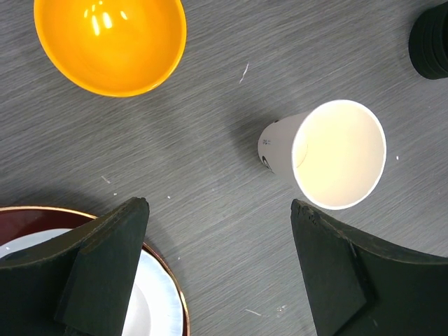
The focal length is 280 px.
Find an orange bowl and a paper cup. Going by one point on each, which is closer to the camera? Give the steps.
Orange bowl: at (117, 48), depth ≈ 25.3 cm
Paper cup: at (327, 150), depth ≈ 28.2 cm
Comparison: 25.3 < 28.2
Closer to the camera: orange bowl
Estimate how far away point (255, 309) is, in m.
0.350
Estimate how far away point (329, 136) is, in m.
0.274
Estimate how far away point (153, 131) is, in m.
0.287
